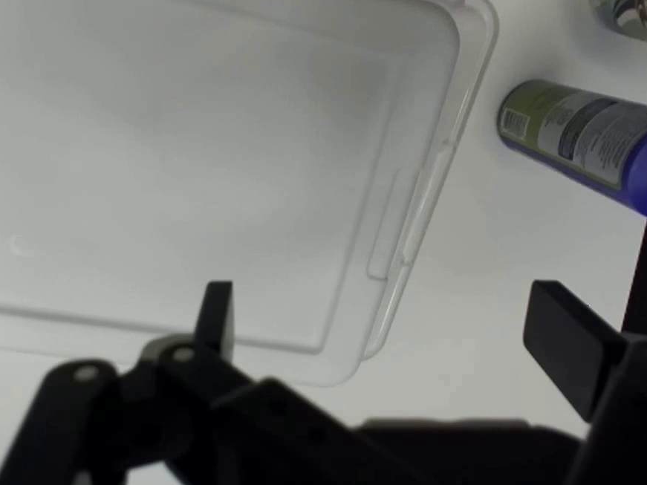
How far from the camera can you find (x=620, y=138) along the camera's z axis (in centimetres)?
28.5

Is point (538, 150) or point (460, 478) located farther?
point (538, 150)

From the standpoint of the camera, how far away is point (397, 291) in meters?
0.440

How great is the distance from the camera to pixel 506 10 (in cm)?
37.1

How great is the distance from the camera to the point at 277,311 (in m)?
0.429

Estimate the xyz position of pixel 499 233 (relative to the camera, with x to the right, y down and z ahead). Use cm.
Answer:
(13.6, -0.7, 43.7)

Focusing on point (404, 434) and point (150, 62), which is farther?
point (150, 62)

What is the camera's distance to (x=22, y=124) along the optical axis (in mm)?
336

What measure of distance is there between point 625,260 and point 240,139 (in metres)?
0.328

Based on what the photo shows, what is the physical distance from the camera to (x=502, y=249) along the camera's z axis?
1.453 ft

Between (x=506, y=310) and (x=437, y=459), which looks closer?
(x=437, y=459)

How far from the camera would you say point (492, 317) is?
18.41 inches

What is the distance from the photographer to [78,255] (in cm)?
37.7

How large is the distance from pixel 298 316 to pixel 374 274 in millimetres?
68

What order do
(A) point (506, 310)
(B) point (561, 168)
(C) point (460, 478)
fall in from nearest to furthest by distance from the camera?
(C) point (460, 478)
(B) point (561, 168)
(A) point (506, 310)

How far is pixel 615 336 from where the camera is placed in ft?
0.432

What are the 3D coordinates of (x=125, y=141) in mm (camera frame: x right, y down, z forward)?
(-132, -68, 355)

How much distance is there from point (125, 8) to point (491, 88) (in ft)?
0.812

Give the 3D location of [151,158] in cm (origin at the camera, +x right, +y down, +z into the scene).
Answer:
(-11.7, -5.7, 36.3)

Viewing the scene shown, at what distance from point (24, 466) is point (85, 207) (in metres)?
0.313

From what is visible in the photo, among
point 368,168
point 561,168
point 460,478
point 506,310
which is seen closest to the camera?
point 460,478

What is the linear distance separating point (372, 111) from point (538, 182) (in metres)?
0.142

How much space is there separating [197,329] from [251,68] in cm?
26.4
